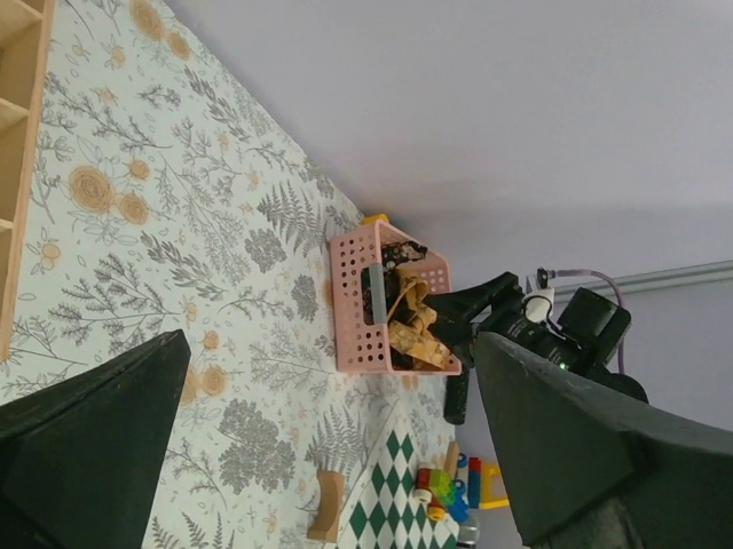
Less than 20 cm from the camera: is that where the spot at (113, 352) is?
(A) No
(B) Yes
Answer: A
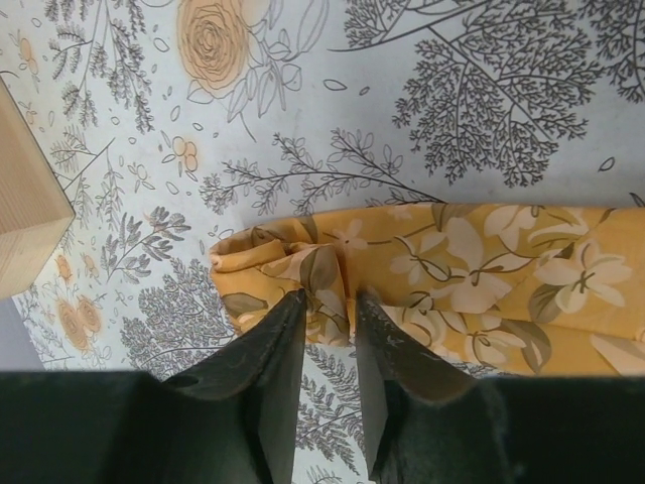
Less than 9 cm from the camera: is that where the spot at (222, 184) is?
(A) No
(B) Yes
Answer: A
